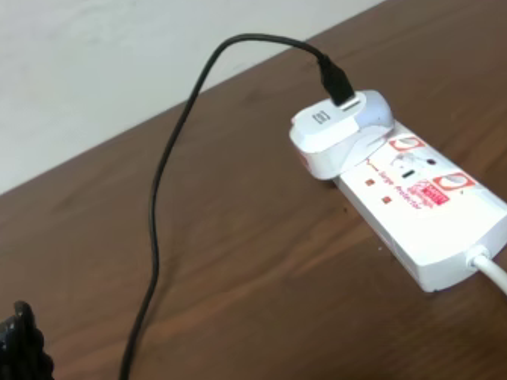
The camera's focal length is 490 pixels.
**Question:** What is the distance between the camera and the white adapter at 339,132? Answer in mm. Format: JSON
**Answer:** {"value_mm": 320}

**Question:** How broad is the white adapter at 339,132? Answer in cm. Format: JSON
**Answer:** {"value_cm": 6.6}

